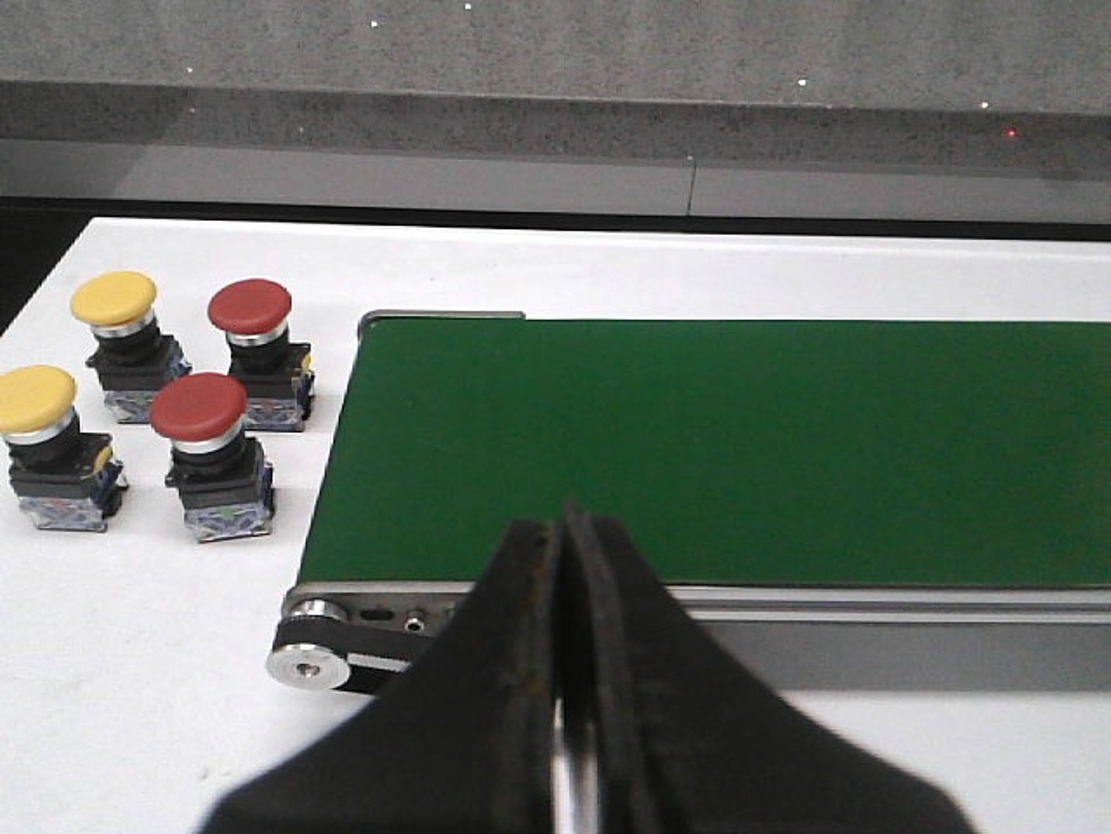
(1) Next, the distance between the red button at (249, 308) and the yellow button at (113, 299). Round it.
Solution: roughly 6 centimetres
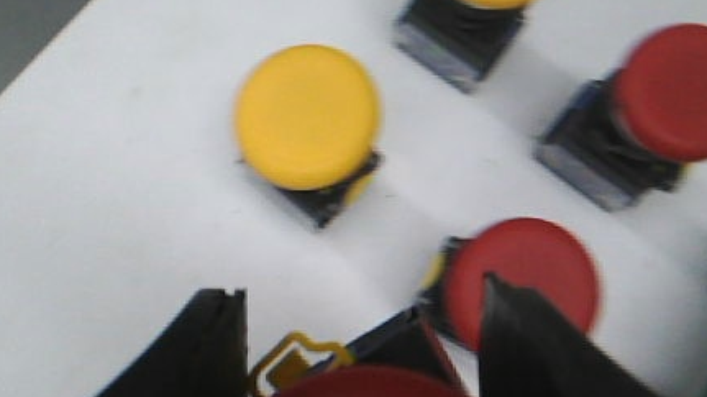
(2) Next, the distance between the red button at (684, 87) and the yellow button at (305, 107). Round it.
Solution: roughly 10 centimetres
